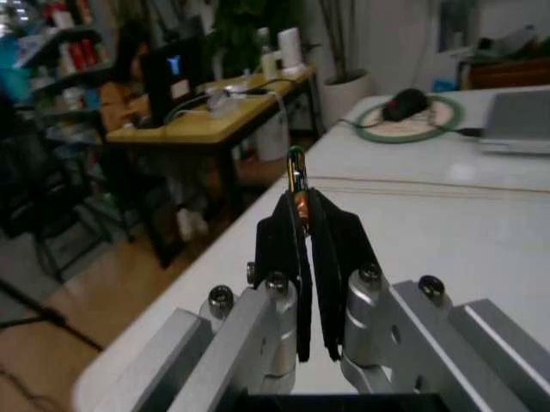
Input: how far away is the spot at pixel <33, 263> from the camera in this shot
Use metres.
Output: 2.27 metres
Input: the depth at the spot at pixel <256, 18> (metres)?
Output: 2.16 metres
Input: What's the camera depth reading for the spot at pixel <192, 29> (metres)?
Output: 2.73 metres
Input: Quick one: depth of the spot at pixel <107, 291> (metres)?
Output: 1.80 metres
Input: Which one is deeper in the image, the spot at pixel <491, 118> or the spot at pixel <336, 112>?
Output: the spot at pixel <336, 112>
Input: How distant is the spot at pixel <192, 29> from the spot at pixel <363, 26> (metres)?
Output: 1.62 metres
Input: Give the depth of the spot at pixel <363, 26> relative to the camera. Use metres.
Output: 2.20 metres
